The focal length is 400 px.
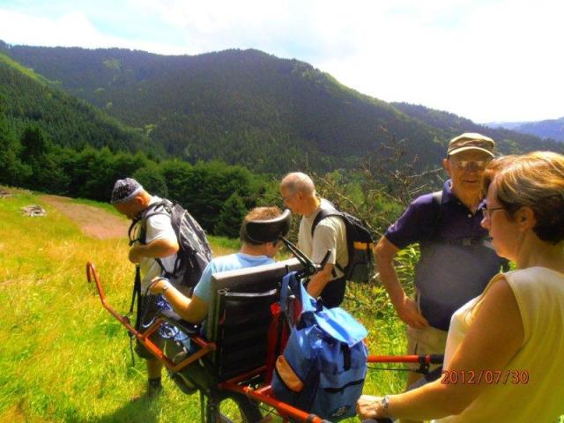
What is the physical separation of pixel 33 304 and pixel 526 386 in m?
6.01

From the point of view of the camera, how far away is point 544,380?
1.30 metres

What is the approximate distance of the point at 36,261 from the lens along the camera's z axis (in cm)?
842

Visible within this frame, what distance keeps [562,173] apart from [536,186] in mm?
96

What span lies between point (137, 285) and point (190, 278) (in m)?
0.60

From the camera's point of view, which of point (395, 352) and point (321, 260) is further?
point (395, 352)

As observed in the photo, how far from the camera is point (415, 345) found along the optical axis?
2893 mm

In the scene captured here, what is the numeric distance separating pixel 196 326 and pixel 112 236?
32.7m

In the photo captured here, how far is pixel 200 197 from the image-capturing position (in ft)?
227

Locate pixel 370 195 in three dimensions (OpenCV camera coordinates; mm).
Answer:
(1711, -315, 7695)

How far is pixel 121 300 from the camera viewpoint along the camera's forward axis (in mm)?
6406

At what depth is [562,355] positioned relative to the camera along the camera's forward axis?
4.14 feet

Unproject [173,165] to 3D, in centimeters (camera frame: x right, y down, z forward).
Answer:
(-2013, -856, 7369)

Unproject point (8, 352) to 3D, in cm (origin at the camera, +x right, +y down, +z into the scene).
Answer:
(-287, 148, 418)

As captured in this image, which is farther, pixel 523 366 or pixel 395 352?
pixel 395 352

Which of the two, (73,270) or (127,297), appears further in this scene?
(73,270)

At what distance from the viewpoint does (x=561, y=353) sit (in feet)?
4.12

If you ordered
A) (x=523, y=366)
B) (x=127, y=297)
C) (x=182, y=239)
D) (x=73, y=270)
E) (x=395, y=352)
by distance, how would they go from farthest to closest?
(x=73, y=270) > (x=127, y=297) > (x=395, y=352) > (x=182, y=239) > (x=523, y=366)

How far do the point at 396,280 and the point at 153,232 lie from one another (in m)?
1.96

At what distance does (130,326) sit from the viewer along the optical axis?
3.11m

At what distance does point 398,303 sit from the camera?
2.84 metres

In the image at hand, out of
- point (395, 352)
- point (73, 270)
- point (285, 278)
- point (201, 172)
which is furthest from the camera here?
point (201, 172)

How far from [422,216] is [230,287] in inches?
54.1
